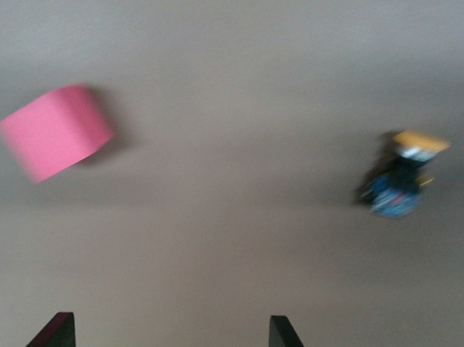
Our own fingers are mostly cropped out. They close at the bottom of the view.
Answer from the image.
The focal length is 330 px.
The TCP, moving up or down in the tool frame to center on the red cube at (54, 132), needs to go 0.115 m up.
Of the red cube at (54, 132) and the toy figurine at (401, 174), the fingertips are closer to the red cube.
